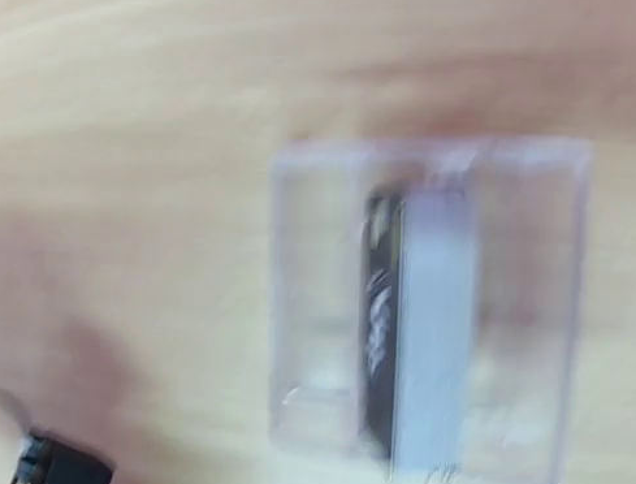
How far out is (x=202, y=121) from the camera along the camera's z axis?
0.244m

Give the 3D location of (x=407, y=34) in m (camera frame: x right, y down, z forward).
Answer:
(0.036, -0.087, 0.214)

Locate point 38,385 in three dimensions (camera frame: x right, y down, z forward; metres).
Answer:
(-0.168, 0.081, 0.286)

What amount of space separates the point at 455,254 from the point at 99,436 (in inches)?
8.96

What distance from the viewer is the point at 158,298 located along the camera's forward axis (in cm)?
25.4

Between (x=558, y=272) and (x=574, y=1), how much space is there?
0.114m

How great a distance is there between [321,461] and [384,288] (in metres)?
0.110

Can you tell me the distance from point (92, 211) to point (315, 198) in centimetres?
12.1

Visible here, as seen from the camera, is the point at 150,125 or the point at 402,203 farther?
the point at 150,125

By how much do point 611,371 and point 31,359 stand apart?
305 millimetres

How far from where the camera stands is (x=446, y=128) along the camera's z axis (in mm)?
211

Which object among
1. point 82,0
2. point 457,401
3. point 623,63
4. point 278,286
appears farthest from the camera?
point 82,0

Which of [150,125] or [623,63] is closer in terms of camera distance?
[623,63]

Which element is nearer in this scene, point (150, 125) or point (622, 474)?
point (622, 474)

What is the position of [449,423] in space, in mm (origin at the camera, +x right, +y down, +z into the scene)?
(38, 52, 148)

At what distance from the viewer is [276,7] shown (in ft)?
0.758

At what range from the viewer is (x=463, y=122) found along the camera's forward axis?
0.684 ft

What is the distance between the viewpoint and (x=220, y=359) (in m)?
0.245

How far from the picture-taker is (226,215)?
0.790 feet

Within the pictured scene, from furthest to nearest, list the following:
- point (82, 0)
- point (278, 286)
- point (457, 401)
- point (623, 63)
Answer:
point (82, 0) > point (278, 286) > point (623, 63) > point (457, 401)

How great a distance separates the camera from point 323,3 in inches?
8.82

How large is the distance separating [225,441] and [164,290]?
7.7 cm

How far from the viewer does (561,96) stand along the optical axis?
19.6 centimetres
